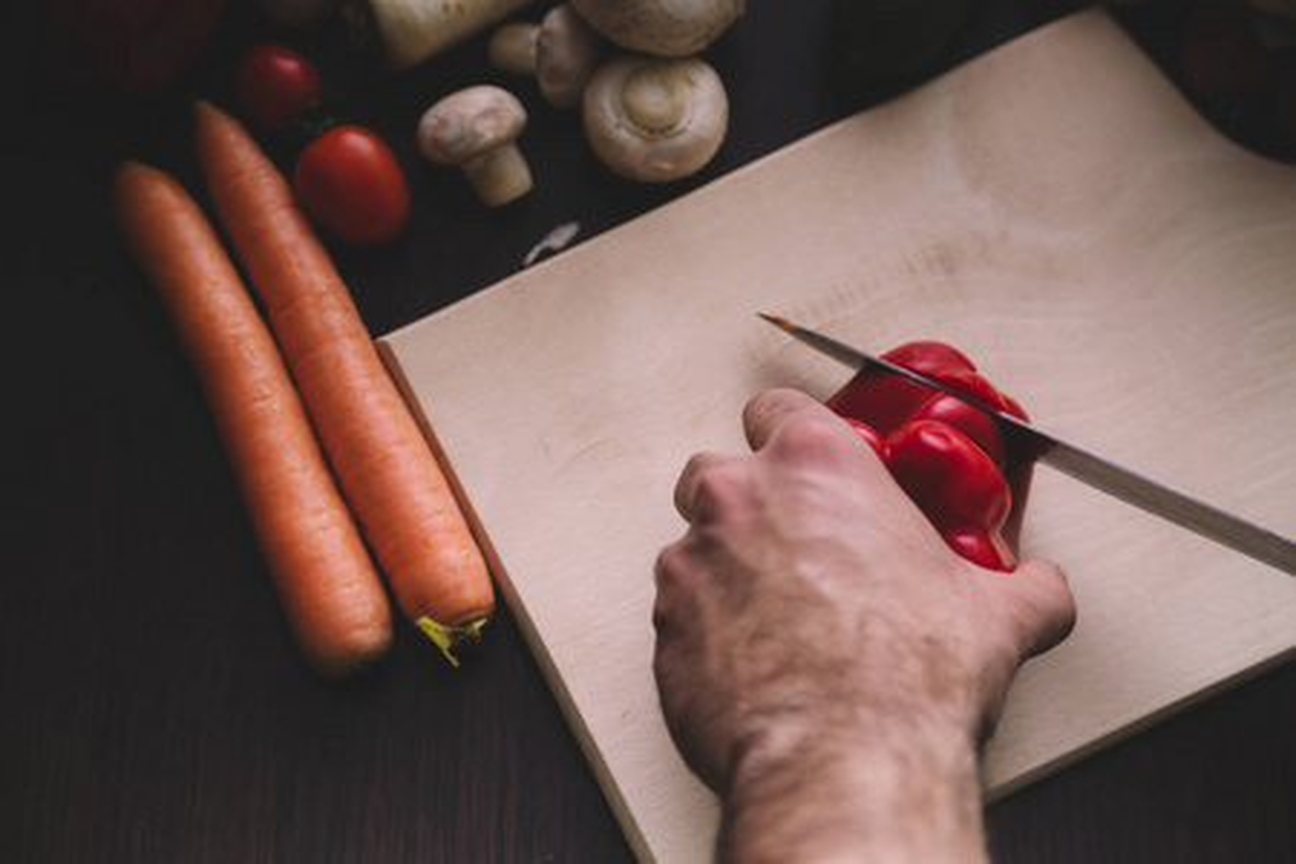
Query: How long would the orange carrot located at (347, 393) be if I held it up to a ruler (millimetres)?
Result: 201 millimetres
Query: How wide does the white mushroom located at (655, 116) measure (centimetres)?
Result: 4.7 centimetres
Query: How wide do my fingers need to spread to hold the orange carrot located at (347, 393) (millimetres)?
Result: 29 millimetres
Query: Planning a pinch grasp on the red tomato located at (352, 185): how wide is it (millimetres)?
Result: 35 millimetres
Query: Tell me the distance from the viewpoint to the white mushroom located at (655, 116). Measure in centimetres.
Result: 55.2 centimetres
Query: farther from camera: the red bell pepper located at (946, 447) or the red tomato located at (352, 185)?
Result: the red tomato
